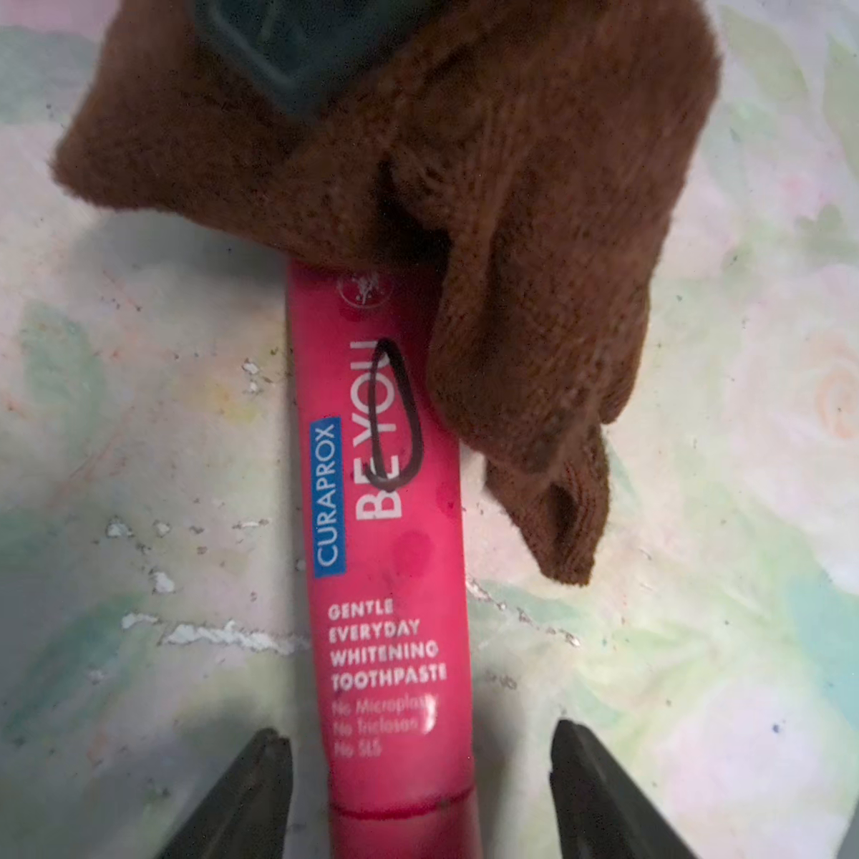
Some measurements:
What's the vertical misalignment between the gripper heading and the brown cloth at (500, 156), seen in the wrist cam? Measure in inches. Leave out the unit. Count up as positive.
3.6
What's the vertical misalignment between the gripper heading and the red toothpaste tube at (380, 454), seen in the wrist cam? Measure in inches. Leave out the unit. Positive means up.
1.8
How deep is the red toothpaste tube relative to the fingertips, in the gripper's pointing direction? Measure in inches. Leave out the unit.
0.8
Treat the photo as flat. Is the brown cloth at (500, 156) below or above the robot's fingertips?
above
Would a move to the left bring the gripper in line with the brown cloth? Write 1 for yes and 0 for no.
0
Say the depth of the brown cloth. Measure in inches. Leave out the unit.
2.5
